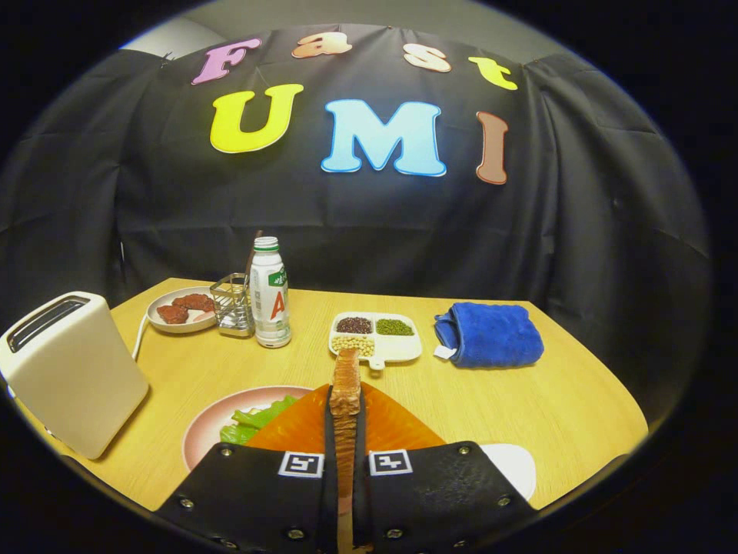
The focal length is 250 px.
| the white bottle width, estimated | 5.7 cm. |
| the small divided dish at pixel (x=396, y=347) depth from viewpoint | 39.6 cm. |
